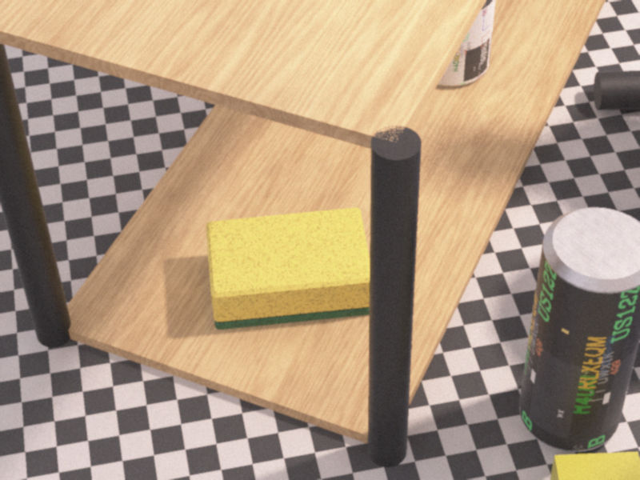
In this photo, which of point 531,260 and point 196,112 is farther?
point 196,112

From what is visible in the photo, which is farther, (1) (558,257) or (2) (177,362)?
(2) (177,362)

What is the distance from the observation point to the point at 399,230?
22.45 inches

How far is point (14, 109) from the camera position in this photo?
2.090 feet

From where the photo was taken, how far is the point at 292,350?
2.441 feet

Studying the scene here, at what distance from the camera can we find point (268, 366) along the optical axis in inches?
29.01

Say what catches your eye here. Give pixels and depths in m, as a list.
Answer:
- sponge (288, 268): 0.745 m

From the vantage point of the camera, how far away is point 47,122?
34.94 inches

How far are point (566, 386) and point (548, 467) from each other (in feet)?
0.19

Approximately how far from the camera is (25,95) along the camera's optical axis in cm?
90.7

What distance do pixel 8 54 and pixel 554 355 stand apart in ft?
1.55

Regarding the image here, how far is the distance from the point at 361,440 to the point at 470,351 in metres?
0.09

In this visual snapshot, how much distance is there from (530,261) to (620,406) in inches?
5.25

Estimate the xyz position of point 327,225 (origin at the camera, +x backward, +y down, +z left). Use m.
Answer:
(-0.766, -0.008, -0.004)

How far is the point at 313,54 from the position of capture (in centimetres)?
58.7

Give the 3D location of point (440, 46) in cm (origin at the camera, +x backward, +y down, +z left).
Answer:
(-58.9, -8.4, -5.2)

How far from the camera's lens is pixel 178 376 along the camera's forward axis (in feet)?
2.44

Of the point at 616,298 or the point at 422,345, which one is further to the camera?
the point at 422,345
